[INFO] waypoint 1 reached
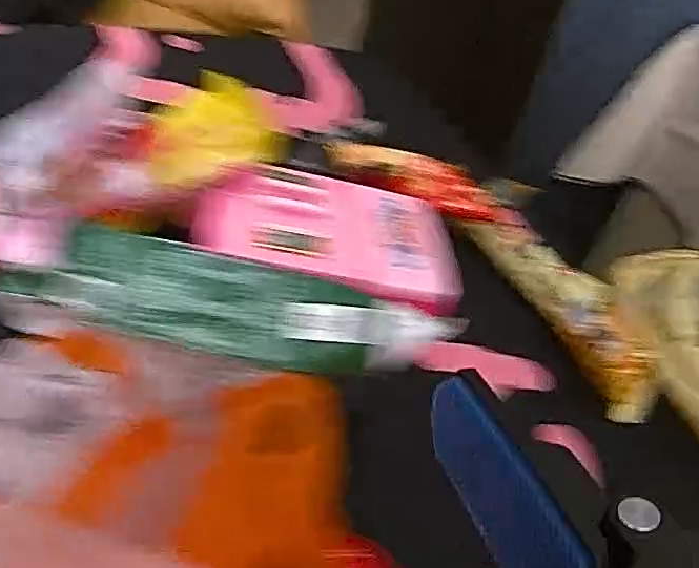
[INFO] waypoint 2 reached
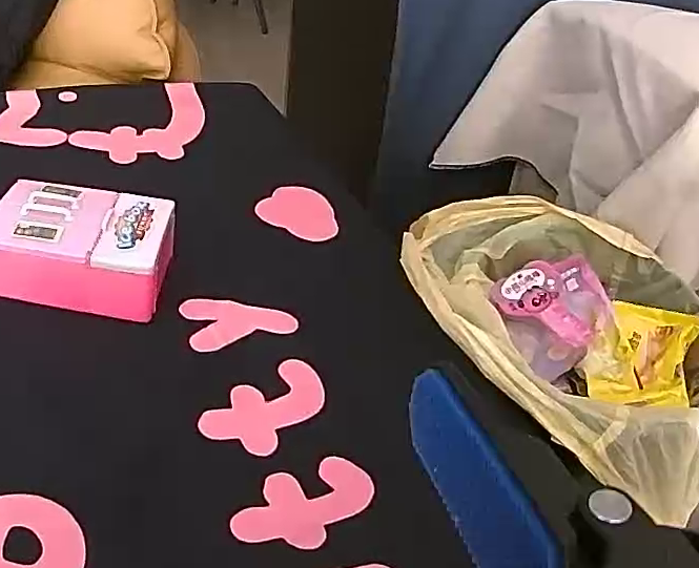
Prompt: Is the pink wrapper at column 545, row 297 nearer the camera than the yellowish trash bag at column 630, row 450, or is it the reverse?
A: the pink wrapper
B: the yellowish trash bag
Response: B

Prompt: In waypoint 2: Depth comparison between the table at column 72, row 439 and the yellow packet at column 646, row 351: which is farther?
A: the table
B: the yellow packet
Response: B

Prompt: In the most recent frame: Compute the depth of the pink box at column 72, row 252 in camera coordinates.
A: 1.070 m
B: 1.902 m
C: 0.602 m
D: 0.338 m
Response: D

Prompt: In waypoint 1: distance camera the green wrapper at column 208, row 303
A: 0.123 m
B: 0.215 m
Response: B

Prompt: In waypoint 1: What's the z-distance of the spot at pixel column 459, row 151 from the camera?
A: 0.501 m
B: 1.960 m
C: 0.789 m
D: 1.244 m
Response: A

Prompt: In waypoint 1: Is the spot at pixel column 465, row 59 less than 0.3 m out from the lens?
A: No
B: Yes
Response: A

